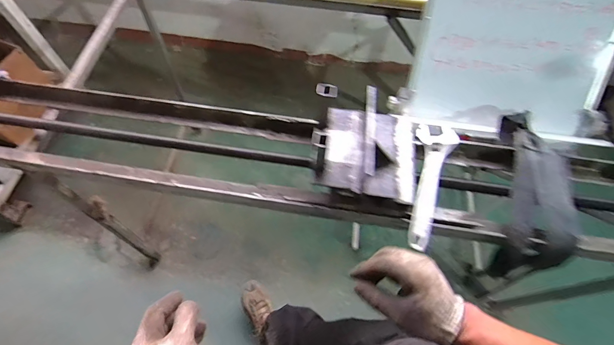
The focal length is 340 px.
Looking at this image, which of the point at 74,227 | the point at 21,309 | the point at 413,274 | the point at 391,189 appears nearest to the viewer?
the point at 413,274

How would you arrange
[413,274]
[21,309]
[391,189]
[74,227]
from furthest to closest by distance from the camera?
1. [74,227]
2. [21,309]
3. [391,189]
4. [413,274]

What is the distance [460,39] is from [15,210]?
1.85 metres

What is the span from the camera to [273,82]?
2.02 m

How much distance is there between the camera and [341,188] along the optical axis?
2.079 feet

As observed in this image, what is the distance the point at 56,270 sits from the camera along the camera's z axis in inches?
51.96

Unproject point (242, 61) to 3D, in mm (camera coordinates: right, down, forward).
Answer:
(-391, -665, 1971)

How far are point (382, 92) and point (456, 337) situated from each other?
1688mm

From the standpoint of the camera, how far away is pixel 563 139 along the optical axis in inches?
34.66

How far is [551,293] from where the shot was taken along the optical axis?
1.10m

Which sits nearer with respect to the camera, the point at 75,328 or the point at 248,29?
the point at 75,328

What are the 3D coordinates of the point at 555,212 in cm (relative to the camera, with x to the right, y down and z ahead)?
(50.8, 8.1, 71.0)

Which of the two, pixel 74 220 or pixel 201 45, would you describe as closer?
pixel 74 220

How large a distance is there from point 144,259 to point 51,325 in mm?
386

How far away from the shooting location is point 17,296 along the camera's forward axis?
4.123 ft

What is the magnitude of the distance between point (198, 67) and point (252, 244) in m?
1.09

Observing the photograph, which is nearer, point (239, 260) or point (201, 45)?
point (239, 260)

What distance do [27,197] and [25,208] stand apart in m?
0.05

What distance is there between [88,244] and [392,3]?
1522 millimetres

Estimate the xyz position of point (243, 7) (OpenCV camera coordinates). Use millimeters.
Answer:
(-347, -897, 1777)

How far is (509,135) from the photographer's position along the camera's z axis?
0.91 m

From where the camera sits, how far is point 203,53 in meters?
1.91

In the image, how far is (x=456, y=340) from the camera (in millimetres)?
439
